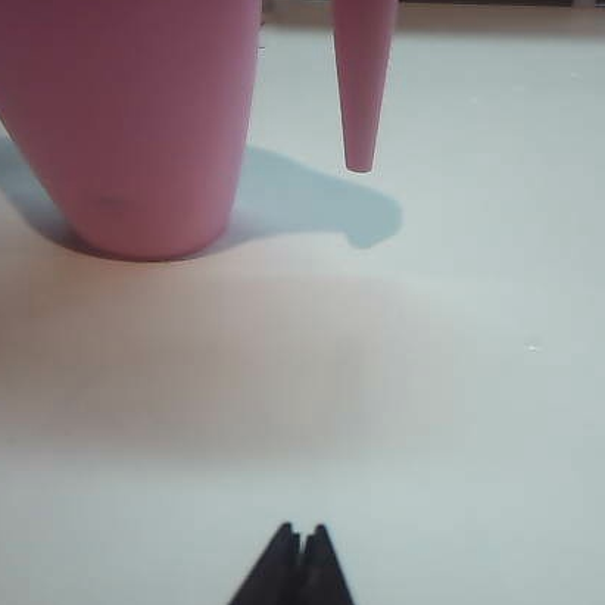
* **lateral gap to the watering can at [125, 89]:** 8.6 cm to the left
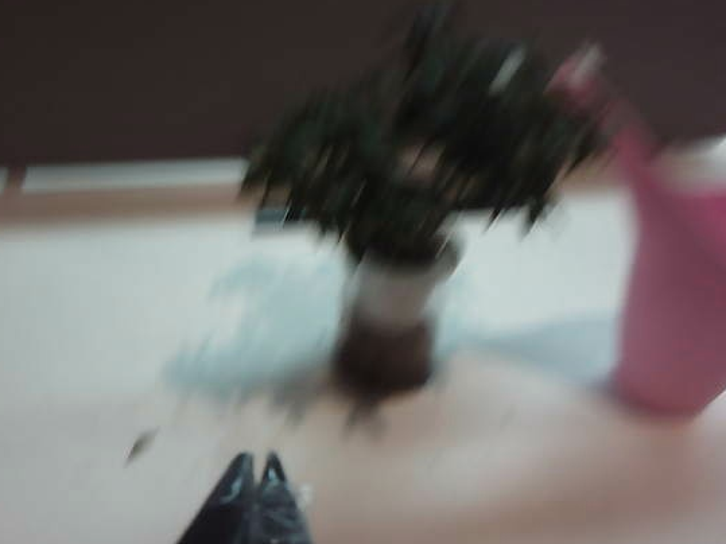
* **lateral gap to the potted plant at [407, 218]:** 6.9 cm to the right
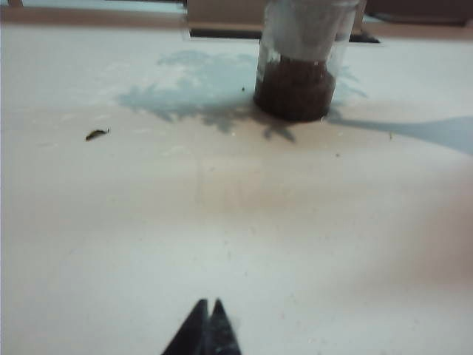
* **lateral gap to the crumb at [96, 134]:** 14.7 cm to the left
